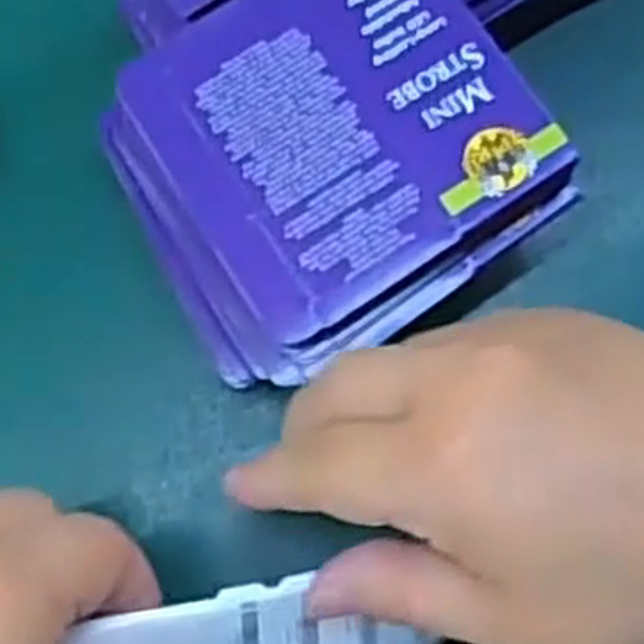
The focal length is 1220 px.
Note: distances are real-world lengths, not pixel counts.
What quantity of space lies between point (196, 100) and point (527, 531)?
0.151m

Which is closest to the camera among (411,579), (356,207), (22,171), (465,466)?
(465,466)

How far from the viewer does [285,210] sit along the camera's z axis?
32.9 cm

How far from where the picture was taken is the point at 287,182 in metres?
0.330

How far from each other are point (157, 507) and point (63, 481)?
32 mm

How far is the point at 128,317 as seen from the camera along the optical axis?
15.88 inches

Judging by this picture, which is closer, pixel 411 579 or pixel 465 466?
pixel 465 466

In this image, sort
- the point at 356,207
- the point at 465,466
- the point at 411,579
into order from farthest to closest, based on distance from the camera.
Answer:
the point at 356,207 → the point at 411,579 → the point at 465,466

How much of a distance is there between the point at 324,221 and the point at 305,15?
0.061 m

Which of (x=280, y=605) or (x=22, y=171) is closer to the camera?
(x=280, y=605)

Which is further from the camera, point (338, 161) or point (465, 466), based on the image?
point (338, 161)

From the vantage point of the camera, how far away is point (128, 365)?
15.88 inches

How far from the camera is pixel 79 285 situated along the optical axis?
0.404 m

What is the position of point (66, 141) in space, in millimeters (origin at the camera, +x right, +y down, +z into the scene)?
(-84, -59, 401)

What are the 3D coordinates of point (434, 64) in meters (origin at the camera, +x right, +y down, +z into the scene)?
(0.031, -0.071, 0.332)

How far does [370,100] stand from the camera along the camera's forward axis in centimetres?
33.2

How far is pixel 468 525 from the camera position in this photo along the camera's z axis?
0.269 meters

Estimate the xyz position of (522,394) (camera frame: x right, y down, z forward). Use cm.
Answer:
(4.4, 1.6, 26.8)

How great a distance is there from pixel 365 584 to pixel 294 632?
3.3cm

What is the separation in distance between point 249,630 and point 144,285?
0.421ft

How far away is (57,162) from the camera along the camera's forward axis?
401 mm

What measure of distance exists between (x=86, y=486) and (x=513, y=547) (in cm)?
17.8

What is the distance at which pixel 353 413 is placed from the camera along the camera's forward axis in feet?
0.958
